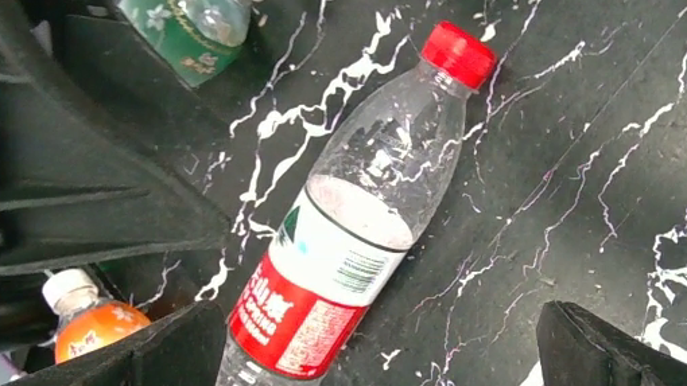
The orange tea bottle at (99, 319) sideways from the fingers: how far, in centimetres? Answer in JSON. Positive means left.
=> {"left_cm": 19.4}
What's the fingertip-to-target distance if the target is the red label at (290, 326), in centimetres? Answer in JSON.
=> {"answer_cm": 15.2}
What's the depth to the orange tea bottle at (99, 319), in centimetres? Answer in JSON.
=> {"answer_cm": 38.0}
